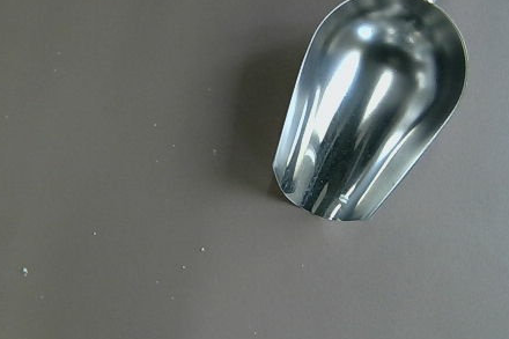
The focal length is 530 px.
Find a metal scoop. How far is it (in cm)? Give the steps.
Position in the image: (381, 79)
Opposite edges: (336, 7), (466, 72)
Size in pixels = √((466 − 336)² + (72 − 7)²) = 145 px
Physical size ≈ 8.6 cm
Depth = focal length × physical size / size in pixels = 530 × 8.6 / 145 = 31.4 cm
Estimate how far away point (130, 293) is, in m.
0.34
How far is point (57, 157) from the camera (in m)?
0.35
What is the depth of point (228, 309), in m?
0.34
